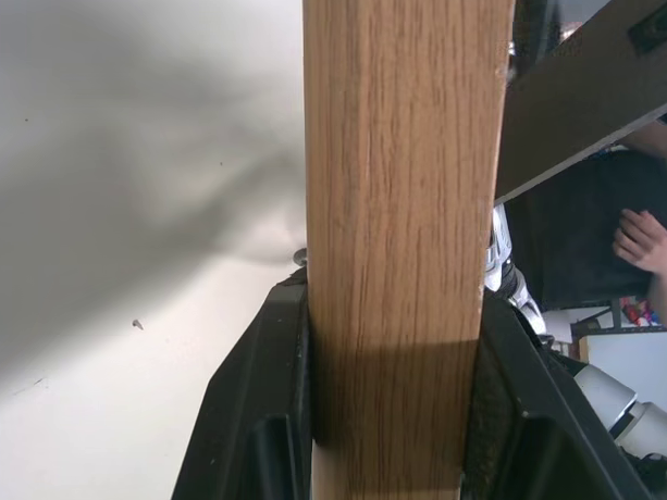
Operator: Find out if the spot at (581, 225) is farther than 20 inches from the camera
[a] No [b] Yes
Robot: [b] Yes
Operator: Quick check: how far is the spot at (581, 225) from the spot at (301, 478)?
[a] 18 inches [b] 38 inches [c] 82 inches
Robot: [b] 38 inches
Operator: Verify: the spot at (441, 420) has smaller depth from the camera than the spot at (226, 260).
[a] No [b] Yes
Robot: [b] Yes
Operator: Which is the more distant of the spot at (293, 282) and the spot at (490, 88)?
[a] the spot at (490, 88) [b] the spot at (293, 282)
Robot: [b] the spot at (293, 282)
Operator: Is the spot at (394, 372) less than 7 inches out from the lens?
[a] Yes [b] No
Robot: [a] Yes
